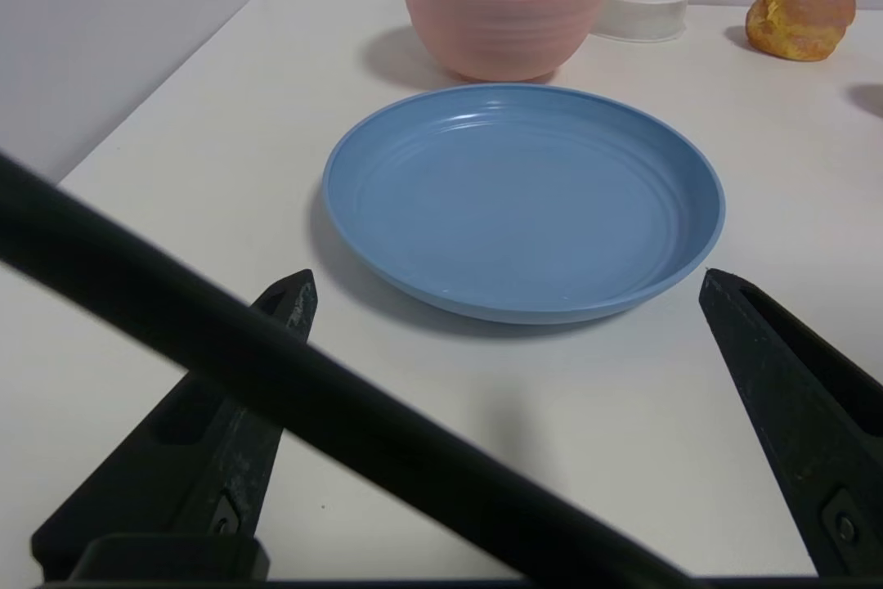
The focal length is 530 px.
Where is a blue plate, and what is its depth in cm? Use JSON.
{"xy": [522, 199], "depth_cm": 29.4}
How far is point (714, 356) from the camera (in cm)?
22.4
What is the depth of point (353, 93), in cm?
39.1
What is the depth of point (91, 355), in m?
0.222
